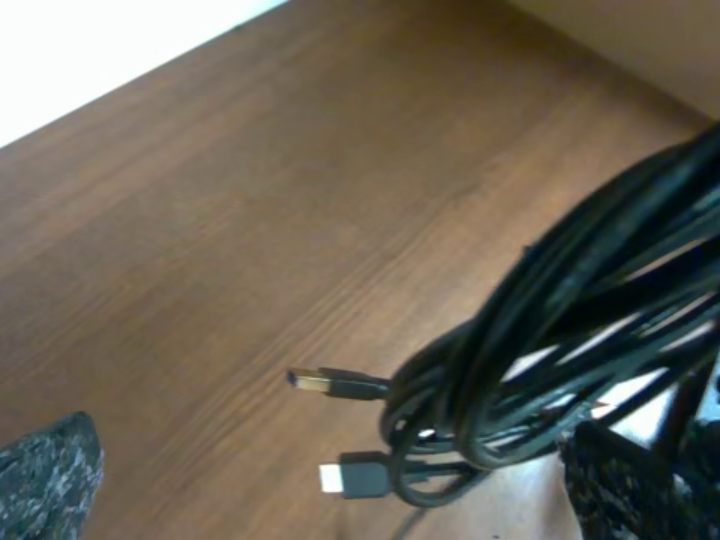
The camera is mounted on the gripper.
In this photo, of the spot at pixel x=72, y=47 and the spot at pixel x=512, y=68, the more distant one is the spot at pixel x=512, y=68.
Seen from the camera, the spot at pixel x=143, y=360 lies at a depth of four hundred thirty-eight millimetres.
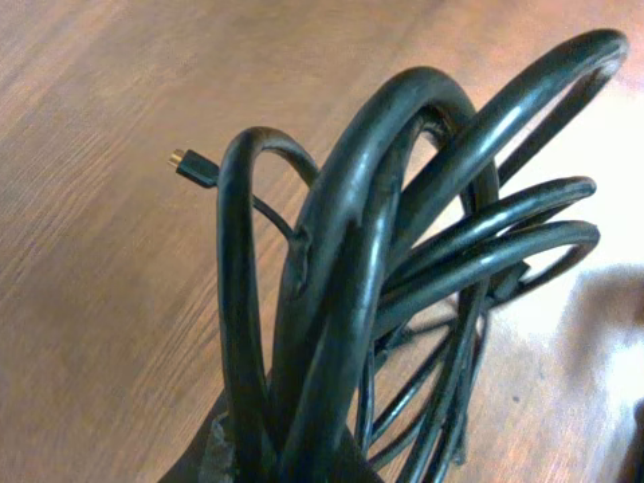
In this photo, of the spot at pixel x=578, y=57 and the spot at pixel x=535, y=407, the more distant one is the spot at pixel x=535, y=407.
Seen from the camera, the spot at pixel x=456, y=32 lies at a depth of four hundred forty-six millimetres.
